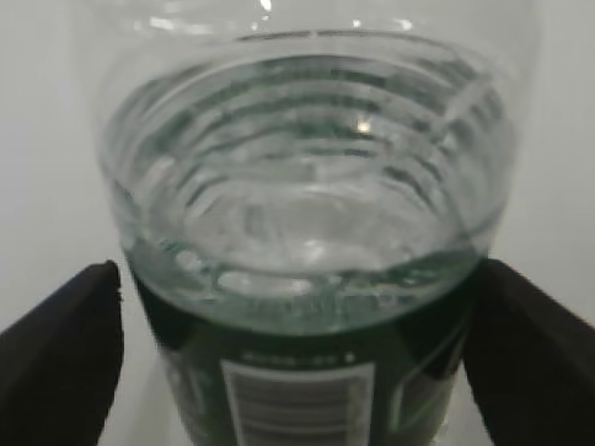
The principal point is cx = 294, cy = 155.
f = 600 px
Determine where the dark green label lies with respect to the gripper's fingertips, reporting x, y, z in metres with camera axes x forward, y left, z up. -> (-0.036, -0.009, -0.009)
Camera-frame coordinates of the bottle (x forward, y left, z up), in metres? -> (0.284, -0.006, 0.048)
